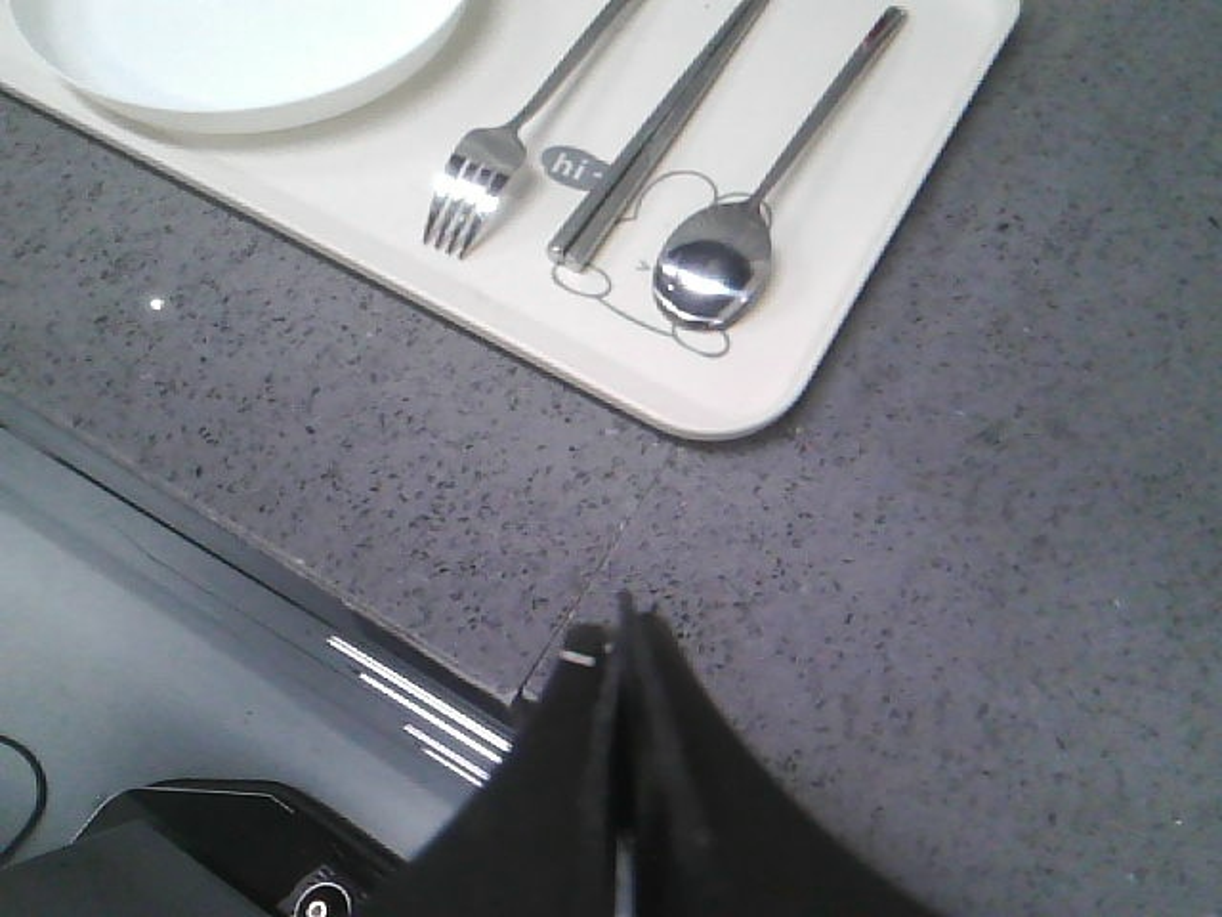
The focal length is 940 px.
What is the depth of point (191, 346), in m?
0.312
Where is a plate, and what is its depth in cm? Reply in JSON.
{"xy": [180, 65], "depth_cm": 36.6}
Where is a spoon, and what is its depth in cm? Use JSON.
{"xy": [715, 262], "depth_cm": 31.8}
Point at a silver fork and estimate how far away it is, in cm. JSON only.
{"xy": [489, 153], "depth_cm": 33.1}
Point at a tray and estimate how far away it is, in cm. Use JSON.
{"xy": [340, 182], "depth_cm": 34.3}
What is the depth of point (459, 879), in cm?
6.5
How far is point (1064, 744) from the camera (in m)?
0.257
